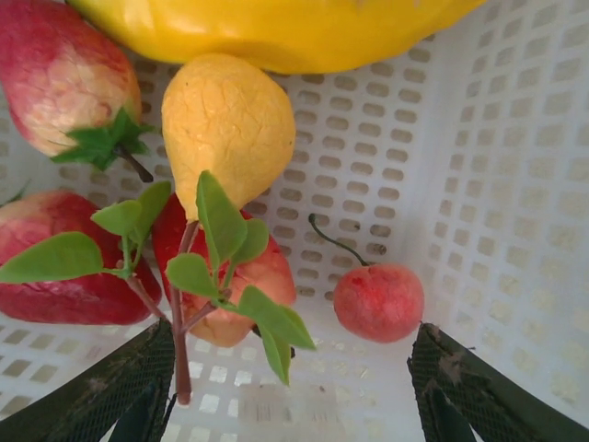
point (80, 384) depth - 64 millimeters.
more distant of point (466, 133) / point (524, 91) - Point (466, 133).
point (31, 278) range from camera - 106 millimeters.
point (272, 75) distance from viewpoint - 171 millimeters.
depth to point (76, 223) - 143 millimeters.
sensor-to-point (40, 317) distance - 135 millimeters.
